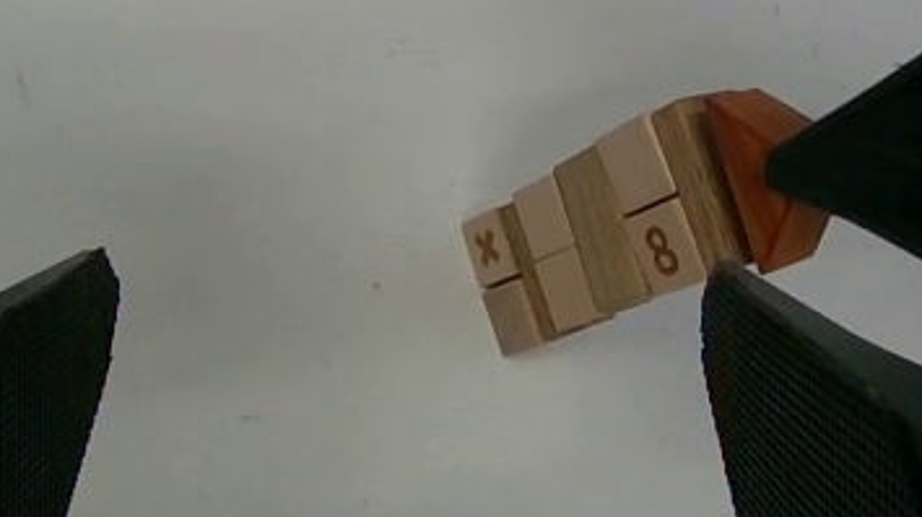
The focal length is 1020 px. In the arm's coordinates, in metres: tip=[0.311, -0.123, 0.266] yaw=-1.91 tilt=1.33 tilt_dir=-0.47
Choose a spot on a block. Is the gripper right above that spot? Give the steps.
Block: at (583, 177)
Where the gripper would land: (88, 458)
Error right in the image ~ 0.150 m
Error up in the image ~ 0.104 m
Image right, in the arm's axes = (cos(yaw), sin(yaw)) = (cos(-1.91), sin(-1.91)) = (-0.333, -0.943)
Image up, in the arm's axes = (-sin(yaw), cos(yaw)) = (0.943, -0.333)
Move = error right * image right + error up * image up = 0.150 * (-0.333, -0.943) + 0.104 * (0.943, -0.333) = (0.048, -0.176) m
New position = tip + move = (0.311, -0.123) + (0.048, -0.176) = (0.359, -0.299) m
Length of the move = sqrt(0.048**2 + (-0.176)**2) = 0.182 m
Lined up (within 0.02 m)? 0.182 >= 0.02, so no
